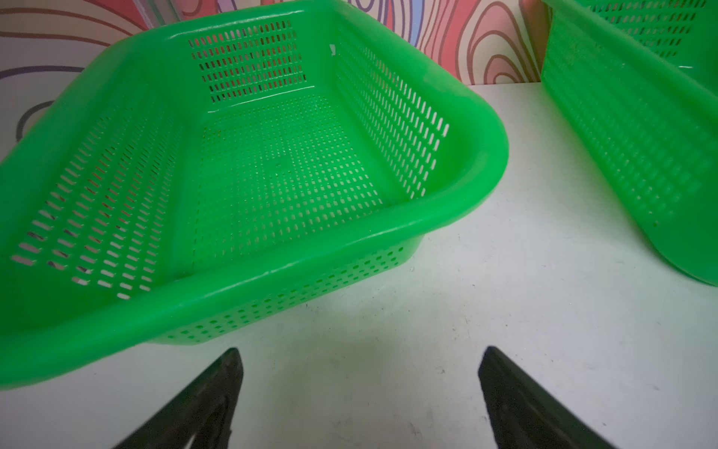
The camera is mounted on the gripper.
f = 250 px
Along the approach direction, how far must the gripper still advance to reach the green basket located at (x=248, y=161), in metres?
about 0.213 metres

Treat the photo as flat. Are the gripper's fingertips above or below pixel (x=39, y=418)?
above

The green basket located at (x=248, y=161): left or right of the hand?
left

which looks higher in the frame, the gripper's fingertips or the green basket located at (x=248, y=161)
the green basket located at (x=248, y=161)

